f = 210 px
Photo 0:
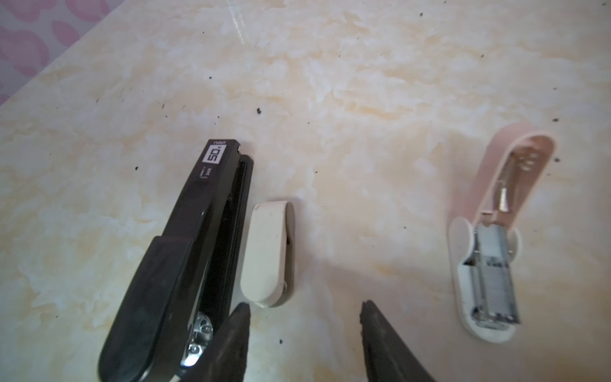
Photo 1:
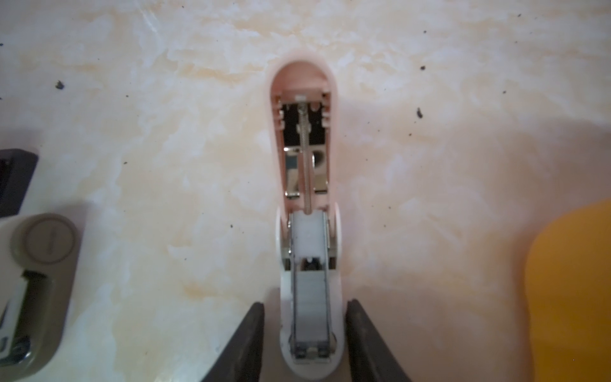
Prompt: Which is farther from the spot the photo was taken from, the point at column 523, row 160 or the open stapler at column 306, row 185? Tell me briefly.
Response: The point at column 523, row 160, by depth.

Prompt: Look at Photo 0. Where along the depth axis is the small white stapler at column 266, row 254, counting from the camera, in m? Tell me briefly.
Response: Roughly 0.125 m from the viewpoint.

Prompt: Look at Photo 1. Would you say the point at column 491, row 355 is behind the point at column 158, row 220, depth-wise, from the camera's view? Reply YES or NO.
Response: NO

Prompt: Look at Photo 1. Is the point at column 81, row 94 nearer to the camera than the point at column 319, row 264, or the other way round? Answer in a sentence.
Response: The point at column 319, row 264 is the nearer one.

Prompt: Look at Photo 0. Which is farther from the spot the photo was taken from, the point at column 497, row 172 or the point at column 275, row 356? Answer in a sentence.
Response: The point at column 275, row 356 is further.

